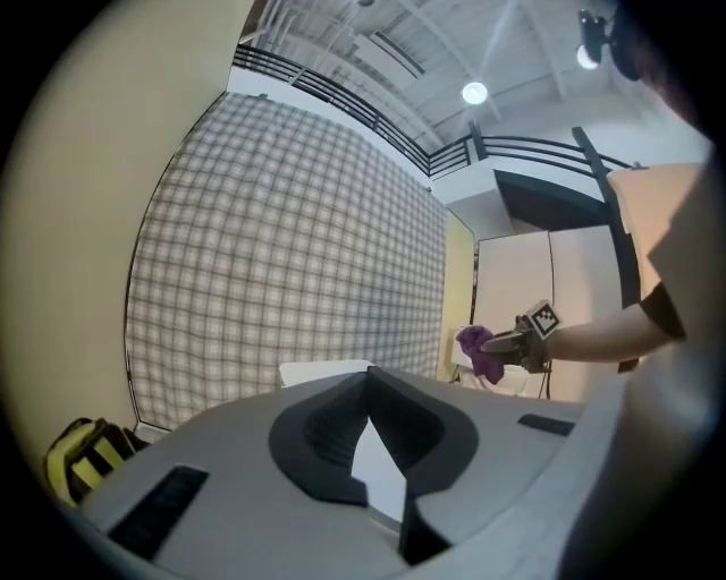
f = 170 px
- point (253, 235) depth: 61.3 centimeters.
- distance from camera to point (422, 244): 124.7 centimeters.
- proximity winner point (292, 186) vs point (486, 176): Point (292, 186).
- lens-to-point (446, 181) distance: 252.4 centimeters.
